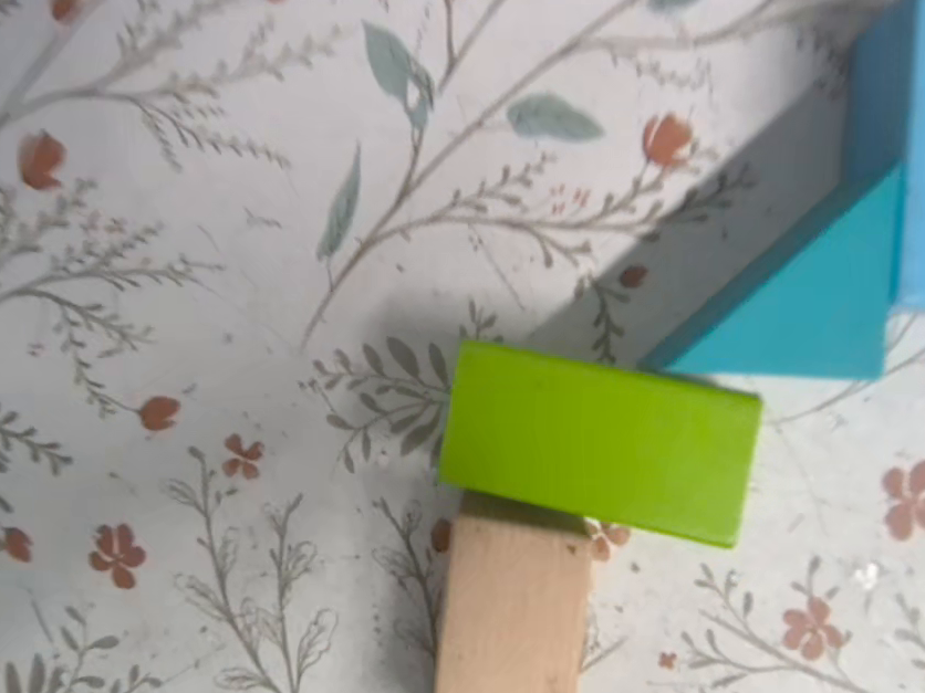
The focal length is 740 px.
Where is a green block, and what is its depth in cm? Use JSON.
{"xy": [622, 448], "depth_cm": 14.7}
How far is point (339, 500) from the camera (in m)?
0.190
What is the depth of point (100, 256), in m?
0.203
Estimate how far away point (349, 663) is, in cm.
19.0
